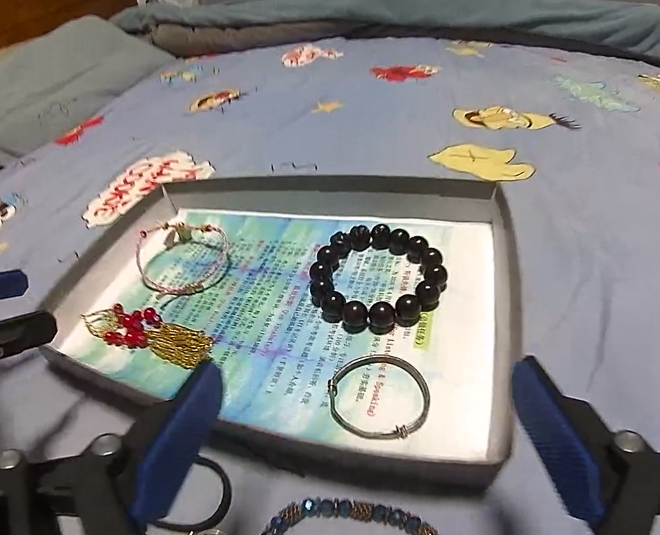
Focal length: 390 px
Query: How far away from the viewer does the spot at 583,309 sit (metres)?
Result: 0.188
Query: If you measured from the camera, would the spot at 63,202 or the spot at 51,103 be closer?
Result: spot at 63,202
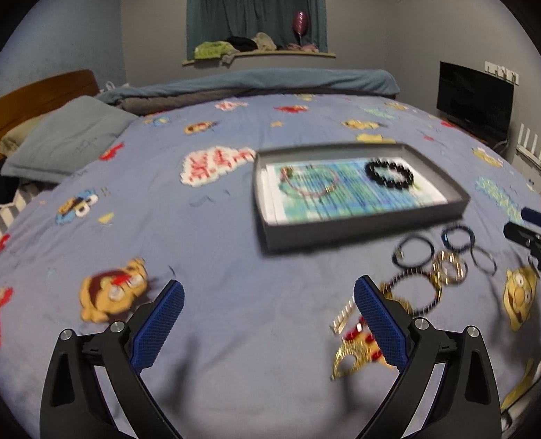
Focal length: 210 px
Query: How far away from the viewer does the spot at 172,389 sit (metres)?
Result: 0.105
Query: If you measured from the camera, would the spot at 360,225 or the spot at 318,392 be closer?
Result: spot at 318,392
